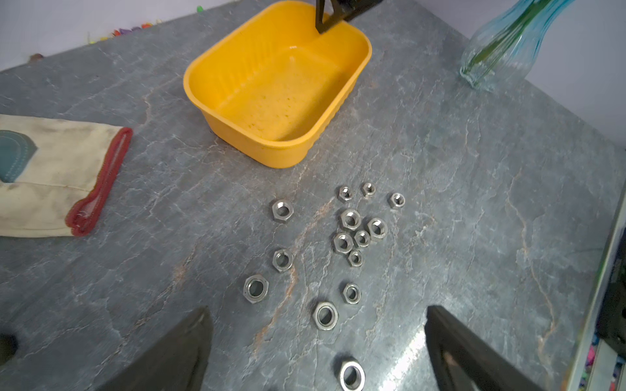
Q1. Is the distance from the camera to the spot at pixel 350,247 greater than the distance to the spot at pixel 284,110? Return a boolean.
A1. false

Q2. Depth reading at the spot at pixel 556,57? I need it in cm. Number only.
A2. 41.7

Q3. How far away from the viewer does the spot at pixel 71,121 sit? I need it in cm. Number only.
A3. 26.4

